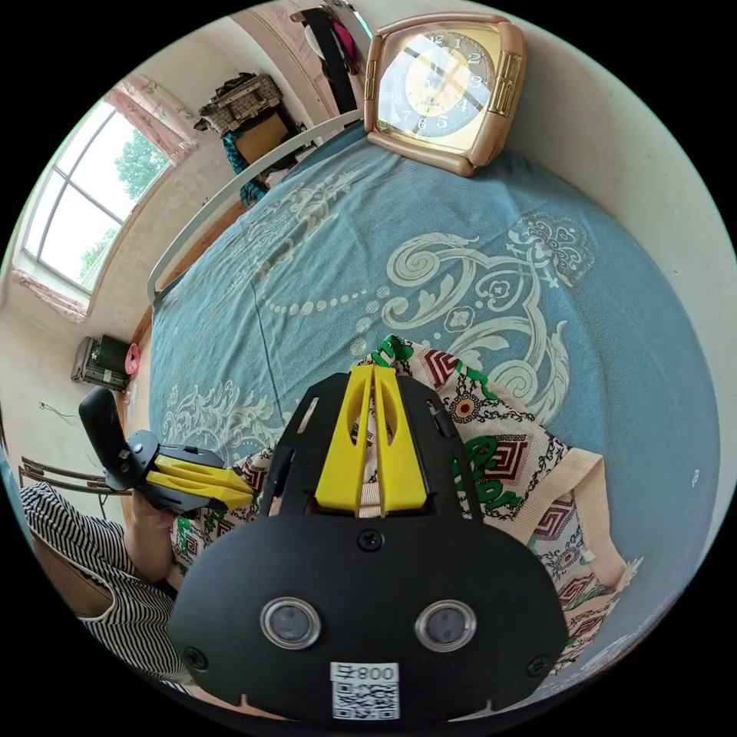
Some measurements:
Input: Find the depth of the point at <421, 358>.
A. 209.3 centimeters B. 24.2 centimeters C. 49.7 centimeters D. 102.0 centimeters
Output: B
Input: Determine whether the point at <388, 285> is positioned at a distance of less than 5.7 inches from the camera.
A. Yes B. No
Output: B
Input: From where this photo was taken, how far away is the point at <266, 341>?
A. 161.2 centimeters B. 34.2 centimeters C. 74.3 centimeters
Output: B
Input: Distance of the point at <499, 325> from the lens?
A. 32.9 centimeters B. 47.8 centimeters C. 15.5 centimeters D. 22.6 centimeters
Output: D
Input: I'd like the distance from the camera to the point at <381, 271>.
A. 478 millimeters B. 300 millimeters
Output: B
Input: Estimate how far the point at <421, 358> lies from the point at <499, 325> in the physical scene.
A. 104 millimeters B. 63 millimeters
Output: A
